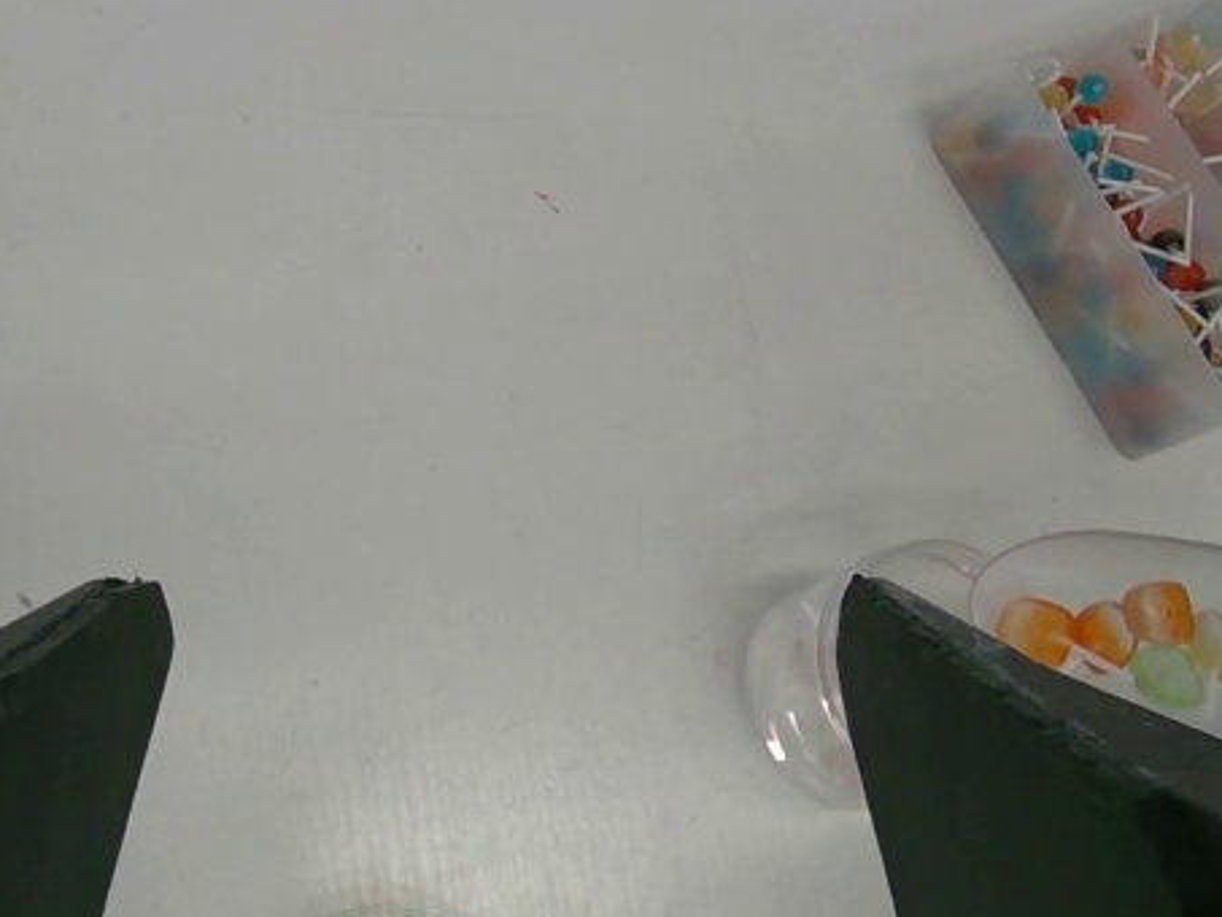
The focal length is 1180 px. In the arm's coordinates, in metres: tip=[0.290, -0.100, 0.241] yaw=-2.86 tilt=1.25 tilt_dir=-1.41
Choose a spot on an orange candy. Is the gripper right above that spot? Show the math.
Orange candy: pixel (1161, 618)
Spot straight below the gripper: (241, 770)
Gap right in the image ≈ 0.246 m
Gap up in the image ≈ 0.040 m
Image right, in the arm's axes = (cos(yaw), sin(yaw)) = (cos(-2.86), sin(-2.86)) = (-0.961, -0.278)
Image up, in the arm's axes = (-sin(yaw), cos(yaw)) = (0.278, -0.961)
Move = gap right × image right + gap up × image up = 0.246 × (-0.961, -0.278) + 0.040 × (0.278, -0.961) = (-0.225, -0.107) m
Target = tip + move = (0.290, -0.100) + (-0.225, -0.107) = (0.065, -0.207) m
Distance to move = √((-0.225)² + (-0.107)²) = 0.249 m
Lined up (within 0.02 m)? 0.249 ≥ 0.02, so no
